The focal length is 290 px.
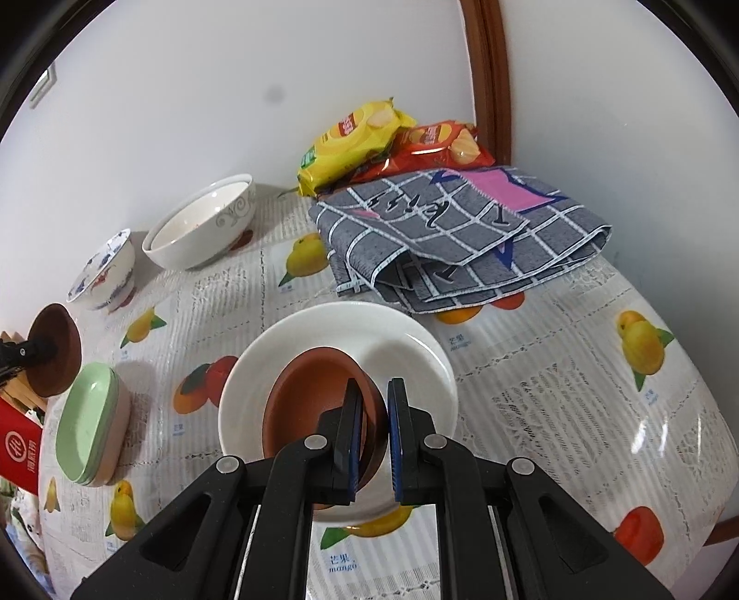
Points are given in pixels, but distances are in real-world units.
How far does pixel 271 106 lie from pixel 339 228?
32.5 cm

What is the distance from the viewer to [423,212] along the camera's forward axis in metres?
0.27

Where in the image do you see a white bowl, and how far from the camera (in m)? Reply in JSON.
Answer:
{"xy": [406, 342], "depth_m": 0.153}

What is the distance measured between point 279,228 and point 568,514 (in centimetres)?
40.0

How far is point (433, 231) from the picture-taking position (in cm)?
24.8

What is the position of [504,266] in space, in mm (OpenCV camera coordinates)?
(108, -41, 220)

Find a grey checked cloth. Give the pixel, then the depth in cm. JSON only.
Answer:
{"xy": [462, 236], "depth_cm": 23.9}

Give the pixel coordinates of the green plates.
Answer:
(88, 425)

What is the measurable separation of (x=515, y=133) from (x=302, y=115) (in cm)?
39.4

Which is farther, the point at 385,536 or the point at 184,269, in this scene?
the point at 184,269

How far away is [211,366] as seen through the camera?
8.93 inches

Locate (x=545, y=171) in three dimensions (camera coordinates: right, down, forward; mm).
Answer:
(304, -256, 396)

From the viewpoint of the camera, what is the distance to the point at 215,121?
331 mm

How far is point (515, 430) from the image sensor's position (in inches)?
6.03

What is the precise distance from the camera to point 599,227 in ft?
0.62

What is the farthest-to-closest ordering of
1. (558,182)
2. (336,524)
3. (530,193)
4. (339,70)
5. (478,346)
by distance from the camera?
(558,182) > (339,70) > (530,193) > (478,346) > (336,524)

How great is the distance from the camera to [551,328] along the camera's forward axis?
0.19 metres

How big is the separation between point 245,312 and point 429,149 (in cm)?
30.1

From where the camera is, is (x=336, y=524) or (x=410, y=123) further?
(x=410, y=123)

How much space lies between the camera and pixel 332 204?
0.28 meters
